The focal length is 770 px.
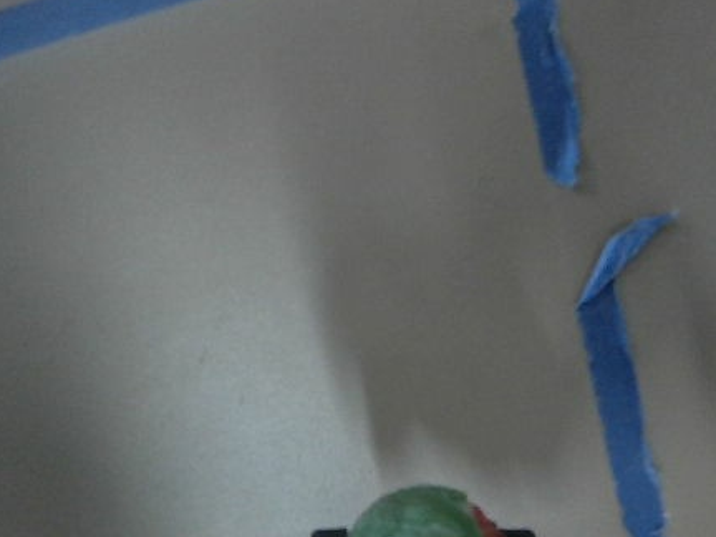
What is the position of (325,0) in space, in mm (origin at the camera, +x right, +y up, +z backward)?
(-7, 56, -165)

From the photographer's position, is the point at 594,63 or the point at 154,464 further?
the point at 154,464

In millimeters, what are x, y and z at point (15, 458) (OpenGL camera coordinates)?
(-84, -47, -187)

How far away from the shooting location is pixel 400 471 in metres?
0.180

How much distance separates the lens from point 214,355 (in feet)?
0.588

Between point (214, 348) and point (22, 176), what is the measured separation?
58mm

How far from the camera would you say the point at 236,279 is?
176 millimetres

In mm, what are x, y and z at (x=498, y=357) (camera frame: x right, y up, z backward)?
(32, -20, -174)

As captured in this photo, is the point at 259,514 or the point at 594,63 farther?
the point at 259,514

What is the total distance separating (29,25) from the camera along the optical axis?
17.1 cm

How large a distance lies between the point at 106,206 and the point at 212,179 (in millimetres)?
25

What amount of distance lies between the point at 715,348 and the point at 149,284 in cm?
12.8

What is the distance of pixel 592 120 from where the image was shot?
0.165 meters

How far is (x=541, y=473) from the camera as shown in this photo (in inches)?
6.99

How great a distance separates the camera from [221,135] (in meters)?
0.171

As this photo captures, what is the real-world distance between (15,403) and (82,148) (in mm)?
64

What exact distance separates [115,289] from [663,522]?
139mm

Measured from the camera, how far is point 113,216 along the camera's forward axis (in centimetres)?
17.6

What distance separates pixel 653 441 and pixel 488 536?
0.062 m

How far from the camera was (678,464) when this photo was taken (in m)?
0.175
